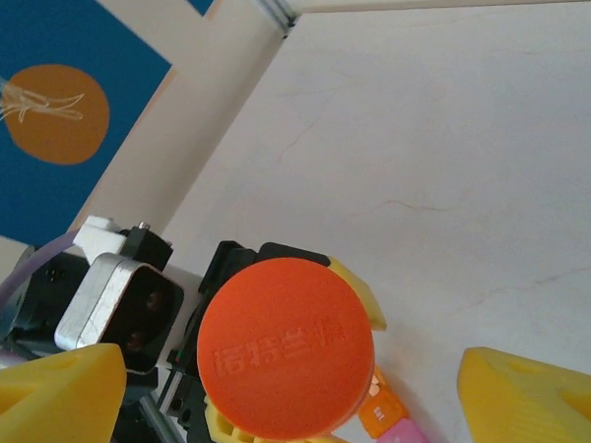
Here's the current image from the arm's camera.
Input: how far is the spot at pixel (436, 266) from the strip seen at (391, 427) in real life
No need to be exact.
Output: Roughly 16 cm.
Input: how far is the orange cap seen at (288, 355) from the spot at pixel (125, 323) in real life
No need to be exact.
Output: Roughly 8 cm.
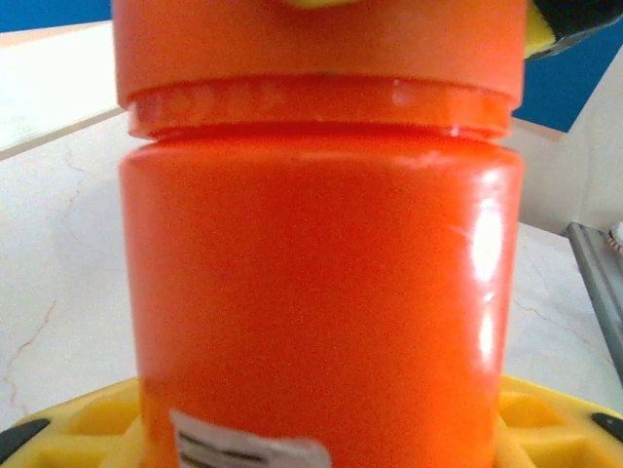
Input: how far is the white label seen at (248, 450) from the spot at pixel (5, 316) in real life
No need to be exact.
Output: Roughly 34 cm.
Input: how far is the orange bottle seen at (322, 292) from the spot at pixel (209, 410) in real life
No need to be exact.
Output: Roughly 2 cm.
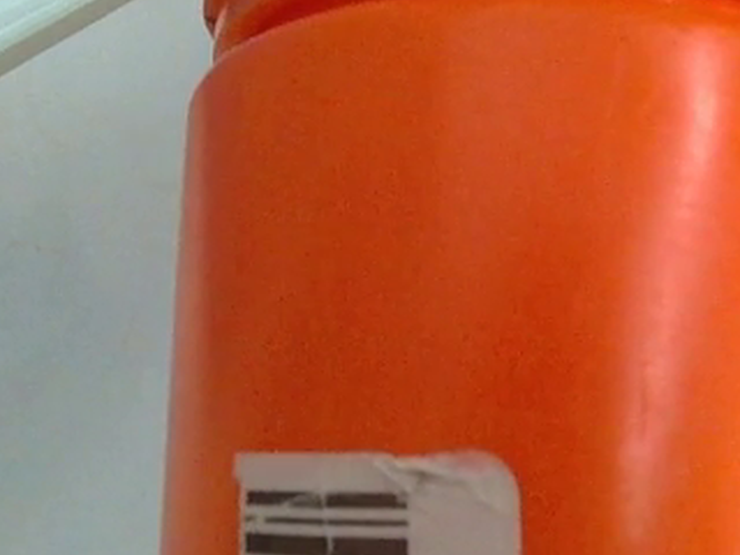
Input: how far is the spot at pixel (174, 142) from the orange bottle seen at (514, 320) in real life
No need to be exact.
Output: Roughly 46 cm.
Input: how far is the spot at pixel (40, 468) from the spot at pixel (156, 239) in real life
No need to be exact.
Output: Roughly 12 cm.
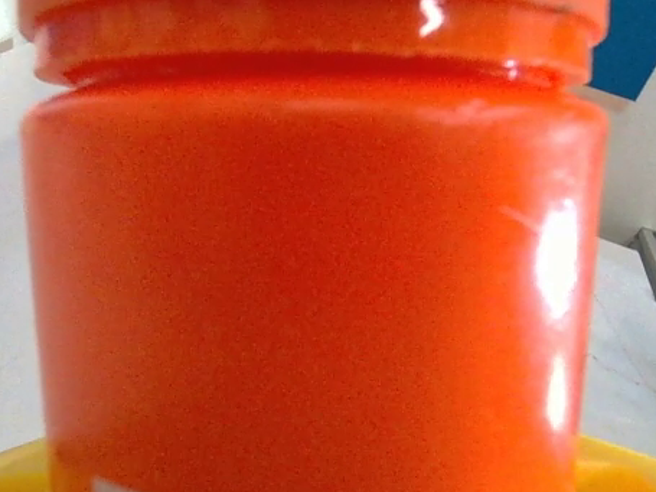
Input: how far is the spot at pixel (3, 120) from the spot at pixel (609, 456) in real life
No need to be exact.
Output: Roughly 55 cm.
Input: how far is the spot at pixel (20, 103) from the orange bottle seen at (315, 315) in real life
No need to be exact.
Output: Roughly 57 cm.
